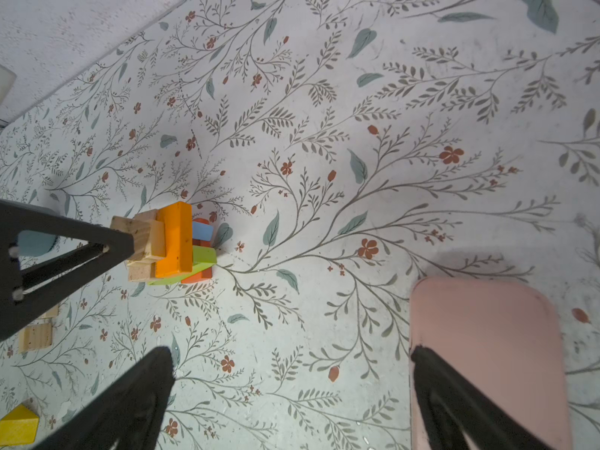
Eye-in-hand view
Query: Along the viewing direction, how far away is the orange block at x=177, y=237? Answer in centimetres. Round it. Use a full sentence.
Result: From where the picture was taken, the orange block at x=177, y=237 is about 21 centimetres away.
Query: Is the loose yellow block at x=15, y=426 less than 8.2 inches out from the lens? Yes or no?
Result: No.
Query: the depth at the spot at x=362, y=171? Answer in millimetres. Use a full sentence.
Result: Looking through the camera, the spot at x=362, y=171 is about 217 millimetres away.
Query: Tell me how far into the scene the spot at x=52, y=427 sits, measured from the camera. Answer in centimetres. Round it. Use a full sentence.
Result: In this image, the depth of the spot at x=52, y=427 is roughly 32 centimetres.
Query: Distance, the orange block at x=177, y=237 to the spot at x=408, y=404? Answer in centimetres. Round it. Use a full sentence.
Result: Measured in 3D, the distance from the orange block at x=177, y=237 to the spot at x=408, y=404 is 21 centimetres.
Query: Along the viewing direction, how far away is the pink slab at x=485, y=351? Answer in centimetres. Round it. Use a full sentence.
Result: From where the picture was taken, the pink slab at x=485, y=351 is about 14 centimetres away.
